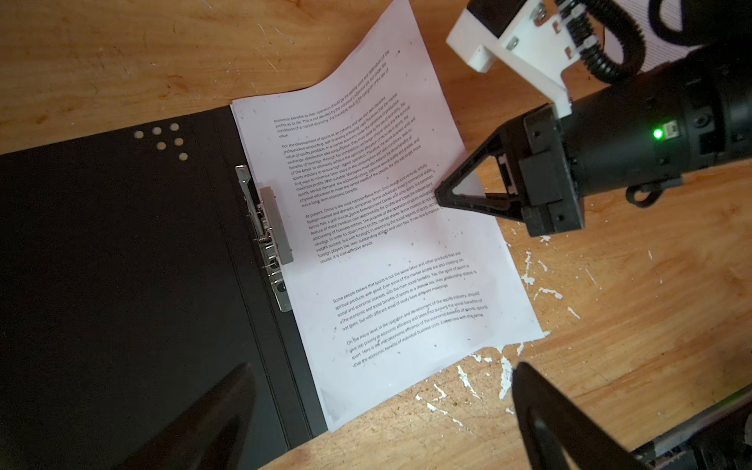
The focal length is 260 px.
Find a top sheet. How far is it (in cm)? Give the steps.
Pixel: (366, 170)
Opposite edges: (316, 85), (433, 373)
Span in pixels = √((433 − 316)² + (373 − 85)²) = 311 px
Real span ≈ 31.5 cm
Depth = focal length × real span ÷ span in pixels = 260 × 31.5 ÷ 311 = 26.3 cm
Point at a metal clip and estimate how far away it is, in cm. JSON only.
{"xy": [268, 227], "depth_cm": 25.0}
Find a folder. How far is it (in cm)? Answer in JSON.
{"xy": [122, 244], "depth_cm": 22.9}
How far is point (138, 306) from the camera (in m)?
0.224
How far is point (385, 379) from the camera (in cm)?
25.2
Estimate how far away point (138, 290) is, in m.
0.226
